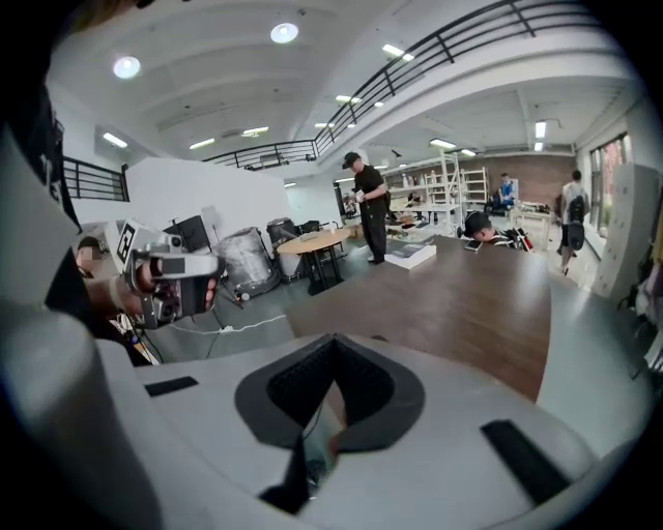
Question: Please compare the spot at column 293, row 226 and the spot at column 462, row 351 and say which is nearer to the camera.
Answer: spot at column 462, row 351

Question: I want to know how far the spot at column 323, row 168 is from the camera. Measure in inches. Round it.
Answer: 190

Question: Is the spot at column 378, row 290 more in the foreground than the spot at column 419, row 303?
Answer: no

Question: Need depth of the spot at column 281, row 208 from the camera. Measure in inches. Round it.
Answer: 148

